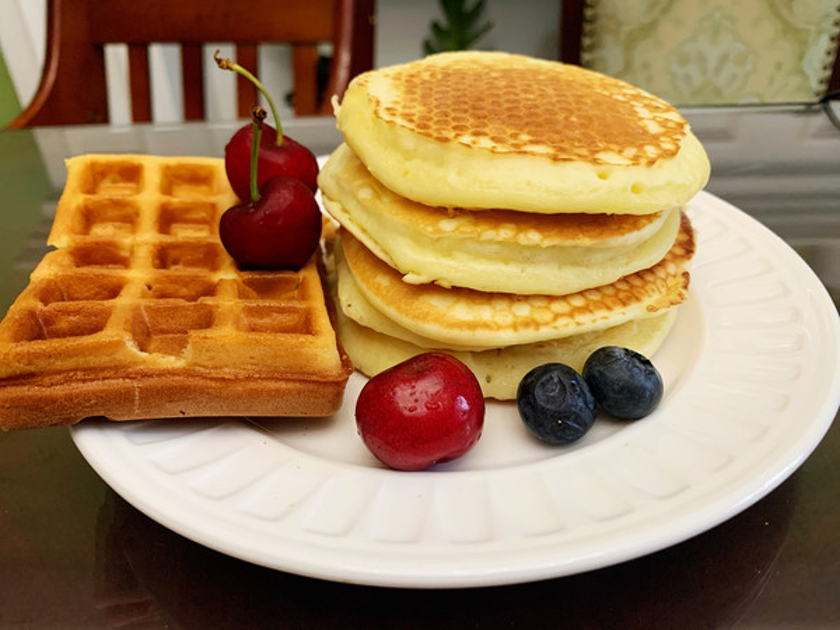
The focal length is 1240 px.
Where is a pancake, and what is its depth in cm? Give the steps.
Pixel: (521, 136)
Endpoints: (336, 114), (706, 161)
Size in pixels = sqrt((706 - 336)**2 + (161 - 114)**2) = 373 px
Real size ~ 8.7 cm
Distance from the camera = focal length * real size / size in pixels = 1240 * 8.7 / 373 = 28.9 cm
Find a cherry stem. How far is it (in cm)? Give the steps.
Pixel: (255, 83)
Endpoints: (220, 51), (282, 143)
Size in pixels = sqrt((282 - 220)**2 + (143 - 51)**2) = 111 px
Real size ~ 2.7 cm
Distance from the camera = focal length * real size / size in pixels = 1240 * 2.7 / 111 = 30.2 cm
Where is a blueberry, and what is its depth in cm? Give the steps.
Pixel: (556, 403)
Endpoints: (531, 370), (580, 437)
Size in pixels = sqrt((580 - 531)**2 + (437 - 370)**2) = 83 px
Real size ~ 1.8 cm
Distance from the camera = focal length * real size / size in pixels = 1240 * 1.8 / 83 = 26.9 cm
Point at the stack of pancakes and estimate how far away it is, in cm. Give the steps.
Pixel: (507, 214)
Endpoints: (333, 214), (683, 214)
Size in pixels = 683 - 333 = 350 px
Real size ~ 8.1 cm
Distance from the camera = focal length * real size / size in pixels = 1240 * 8.1 / 350 = 28.7 cm
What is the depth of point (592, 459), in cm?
26.2
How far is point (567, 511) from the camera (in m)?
0.246
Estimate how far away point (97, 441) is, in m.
0.260
